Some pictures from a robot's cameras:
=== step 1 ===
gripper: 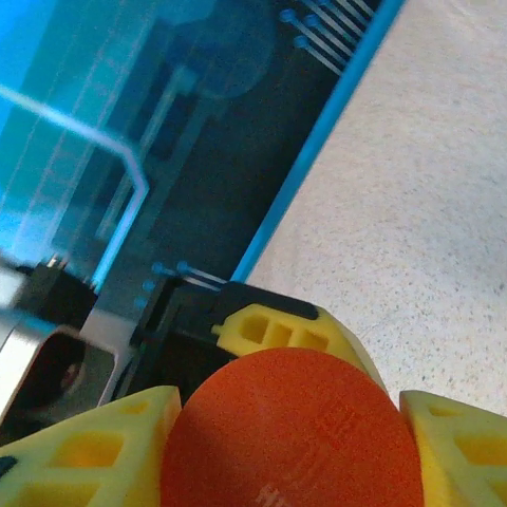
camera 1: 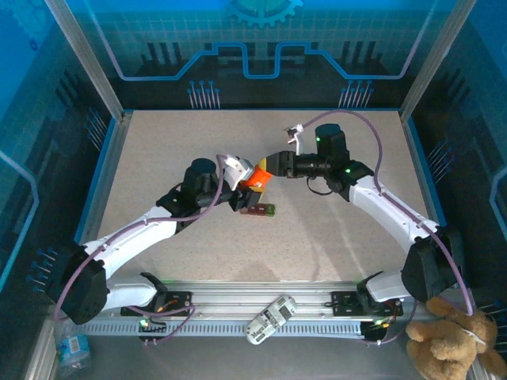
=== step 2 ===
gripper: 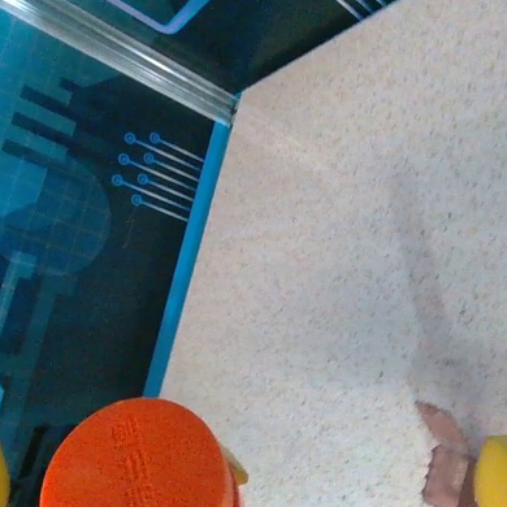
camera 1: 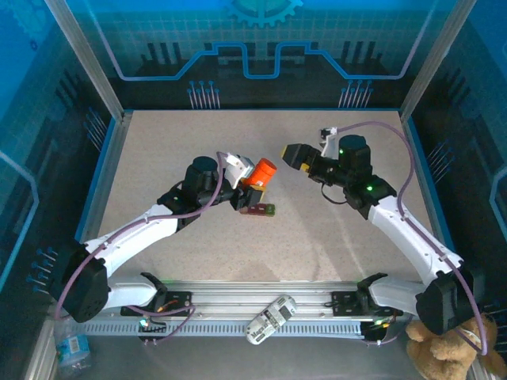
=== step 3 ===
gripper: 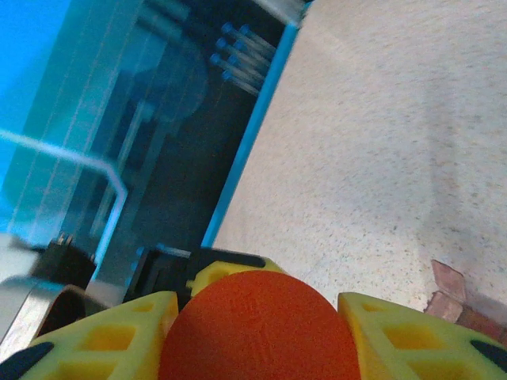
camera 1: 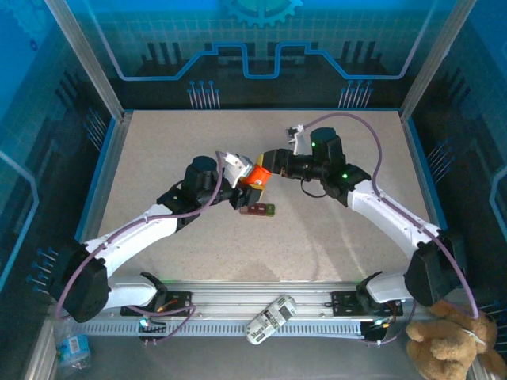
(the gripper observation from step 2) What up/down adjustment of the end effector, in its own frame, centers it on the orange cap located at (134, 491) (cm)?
Down by 3.5cm.
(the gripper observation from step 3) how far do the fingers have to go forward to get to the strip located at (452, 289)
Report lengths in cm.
12.9cm.
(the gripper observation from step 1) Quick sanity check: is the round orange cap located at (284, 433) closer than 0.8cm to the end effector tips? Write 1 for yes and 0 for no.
0
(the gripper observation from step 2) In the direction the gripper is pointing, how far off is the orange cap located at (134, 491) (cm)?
2.4cm.
